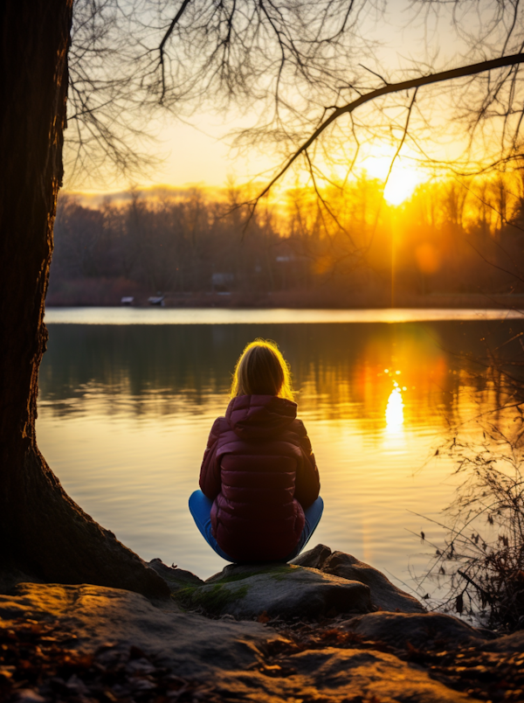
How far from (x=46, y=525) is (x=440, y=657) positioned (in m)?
1.96

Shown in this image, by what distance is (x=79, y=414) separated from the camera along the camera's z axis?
513 inches

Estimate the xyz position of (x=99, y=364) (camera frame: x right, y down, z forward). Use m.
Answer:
(-4.95, 0.39, 22.11)

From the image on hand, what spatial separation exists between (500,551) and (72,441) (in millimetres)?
7189

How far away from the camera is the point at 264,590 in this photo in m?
3.59

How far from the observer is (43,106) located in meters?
3.37

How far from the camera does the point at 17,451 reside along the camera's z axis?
3514 mm

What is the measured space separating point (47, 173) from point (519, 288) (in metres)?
3.63

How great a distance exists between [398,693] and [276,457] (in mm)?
1518

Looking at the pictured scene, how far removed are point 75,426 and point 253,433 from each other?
343 inches

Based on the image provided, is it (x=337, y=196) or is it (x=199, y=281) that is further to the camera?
(x=199, y=281)

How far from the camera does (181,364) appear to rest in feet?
71.2

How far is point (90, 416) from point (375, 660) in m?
10.7

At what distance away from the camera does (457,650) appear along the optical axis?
284 cm

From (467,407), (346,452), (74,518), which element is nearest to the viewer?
(74,518)

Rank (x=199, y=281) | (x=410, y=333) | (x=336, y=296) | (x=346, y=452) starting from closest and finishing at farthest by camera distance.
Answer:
(x=346, y=452)
(x=410, y=333)
(x=336, y=296)
(x=199, y=281)

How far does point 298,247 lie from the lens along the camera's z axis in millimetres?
5527

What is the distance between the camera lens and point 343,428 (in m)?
11.5

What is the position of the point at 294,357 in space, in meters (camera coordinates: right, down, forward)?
(1.03, 0.18, 22.67)

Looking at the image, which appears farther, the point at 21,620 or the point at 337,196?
the point at 337,196

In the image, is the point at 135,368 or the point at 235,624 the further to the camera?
the point at 135,368

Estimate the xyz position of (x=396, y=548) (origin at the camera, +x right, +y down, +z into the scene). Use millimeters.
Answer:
(1157, 1689, 6211)

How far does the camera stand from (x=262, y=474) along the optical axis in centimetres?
372
